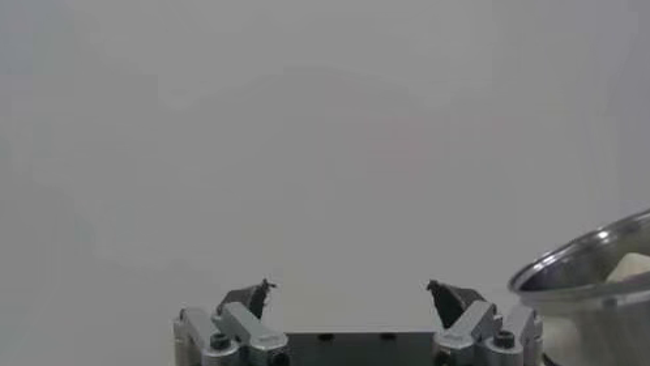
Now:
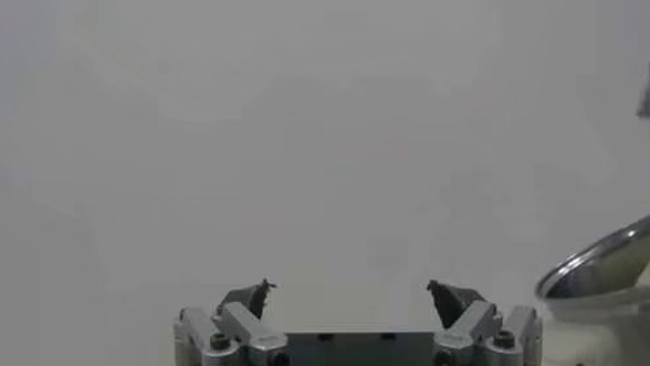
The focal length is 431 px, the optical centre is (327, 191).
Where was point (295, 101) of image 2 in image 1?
[285, 86]
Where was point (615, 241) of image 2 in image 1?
[589, 241]
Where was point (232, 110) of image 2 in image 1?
[222, 92]
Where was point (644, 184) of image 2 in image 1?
[621, 189]
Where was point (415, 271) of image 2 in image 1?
[395, 261]
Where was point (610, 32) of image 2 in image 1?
[599, 37]
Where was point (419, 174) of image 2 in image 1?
[404, 166]
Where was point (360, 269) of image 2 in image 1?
[341, 257]
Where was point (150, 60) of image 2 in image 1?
[141, 36]
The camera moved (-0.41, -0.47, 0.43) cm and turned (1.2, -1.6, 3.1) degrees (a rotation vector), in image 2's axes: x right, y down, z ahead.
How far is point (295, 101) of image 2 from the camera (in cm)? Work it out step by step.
In image 1: (285, 86)
Lens distortion: small
Corrected for the turn = (285, 86) rotated by (-1.2, 1.6, -3.1) degrees = (292, 98)
Shift in x = 292 - 295 = -3 px, too small to triangulate
Depth ~ 62.2 cm
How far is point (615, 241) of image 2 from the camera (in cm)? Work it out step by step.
In image 1: (589, 241)
Lens distortion: small
Corrected for the turn = (589, 241) rotated by (-1.2, 1.6, -3.1) degrees = (609, 236)
Shift in x = 609 - 615 = -6 px, too small to triangulate
Depth ~ 47.2 cm
